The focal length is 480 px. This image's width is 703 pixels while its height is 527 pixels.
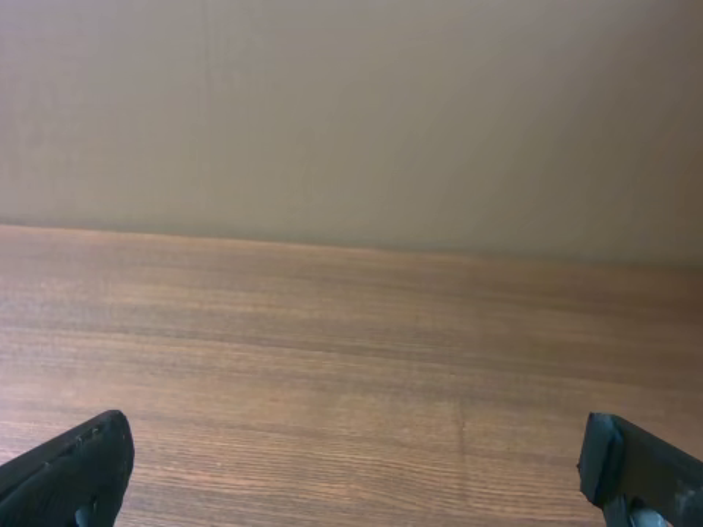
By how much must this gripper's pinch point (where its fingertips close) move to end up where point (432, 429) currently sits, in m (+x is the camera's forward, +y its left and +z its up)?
(0.255, -0.058, -0.088)

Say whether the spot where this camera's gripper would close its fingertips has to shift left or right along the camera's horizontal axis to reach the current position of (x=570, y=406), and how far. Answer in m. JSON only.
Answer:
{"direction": "right", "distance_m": 0.174}

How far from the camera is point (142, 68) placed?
0.576 metres

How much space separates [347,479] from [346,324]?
0.183m

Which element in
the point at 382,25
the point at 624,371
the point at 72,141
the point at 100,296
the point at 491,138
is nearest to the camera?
the point at 624,371

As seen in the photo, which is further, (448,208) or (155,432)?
(448,208)

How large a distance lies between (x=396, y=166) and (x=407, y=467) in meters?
0.389

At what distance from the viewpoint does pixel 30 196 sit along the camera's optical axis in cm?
66.3

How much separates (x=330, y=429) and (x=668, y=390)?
0.293 meters

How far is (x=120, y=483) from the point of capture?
0.092 m

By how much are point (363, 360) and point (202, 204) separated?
35.2 cm

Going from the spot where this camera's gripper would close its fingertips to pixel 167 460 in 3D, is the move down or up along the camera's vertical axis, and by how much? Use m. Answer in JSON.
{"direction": "down", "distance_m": 0.096}

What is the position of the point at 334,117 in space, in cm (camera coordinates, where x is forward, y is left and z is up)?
(58.4, 2.0, 17.9)

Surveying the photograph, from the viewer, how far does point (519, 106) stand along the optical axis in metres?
0.561

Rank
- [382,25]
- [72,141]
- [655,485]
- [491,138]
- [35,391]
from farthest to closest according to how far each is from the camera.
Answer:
[72,141] > [491,138] > [382,25] > [35,391] > [655,485]

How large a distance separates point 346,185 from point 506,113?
0.707 ft

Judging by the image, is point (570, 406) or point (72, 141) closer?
point (570, 406)

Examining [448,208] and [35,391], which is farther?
[448,208]

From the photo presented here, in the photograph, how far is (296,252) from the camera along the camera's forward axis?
61.9 cm

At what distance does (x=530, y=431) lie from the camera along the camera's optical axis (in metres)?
0.351

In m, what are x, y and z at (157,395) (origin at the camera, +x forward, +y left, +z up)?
(0.371, 0.150, -0.103)

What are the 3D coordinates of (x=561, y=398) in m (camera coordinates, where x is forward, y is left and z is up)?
(0.384, -0.173, -0.111)

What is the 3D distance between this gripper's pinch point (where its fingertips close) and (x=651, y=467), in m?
0.050

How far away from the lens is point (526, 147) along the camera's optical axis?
22.89 inches

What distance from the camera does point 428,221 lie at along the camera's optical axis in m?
0.634

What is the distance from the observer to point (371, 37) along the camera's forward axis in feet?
1.777

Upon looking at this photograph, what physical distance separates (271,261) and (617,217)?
451mm
